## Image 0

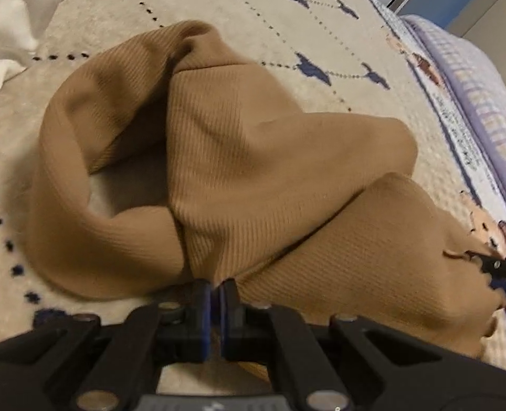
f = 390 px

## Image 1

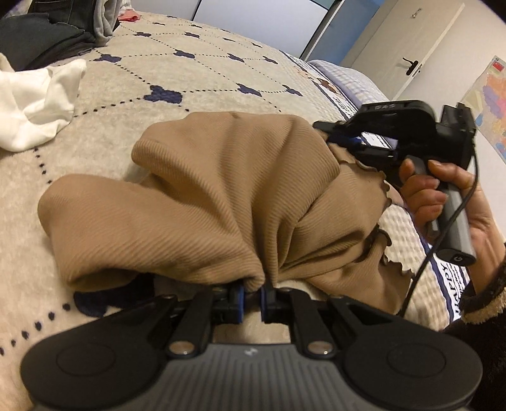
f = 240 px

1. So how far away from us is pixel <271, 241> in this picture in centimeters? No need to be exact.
14 cm.
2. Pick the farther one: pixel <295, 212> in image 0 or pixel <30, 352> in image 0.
Pixel <295, 212> in image 0.
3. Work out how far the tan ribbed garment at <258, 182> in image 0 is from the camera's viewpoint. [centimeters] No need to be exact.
It's about 18 cm away.
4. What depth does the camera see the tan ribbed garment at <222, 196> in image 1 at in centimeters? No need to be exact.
Close to 13 cm.
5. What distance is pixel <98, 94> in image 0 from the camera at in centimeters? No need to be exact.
That's 17 cm.
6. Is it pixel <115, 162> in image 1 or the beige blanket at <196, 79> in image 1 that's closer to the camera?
Pixel <115, 162> in image 1 is closest.
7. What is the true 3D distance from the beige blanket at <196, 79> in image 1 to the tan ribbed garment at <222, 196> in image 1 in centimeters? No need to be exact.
The distance is about 36 cm.
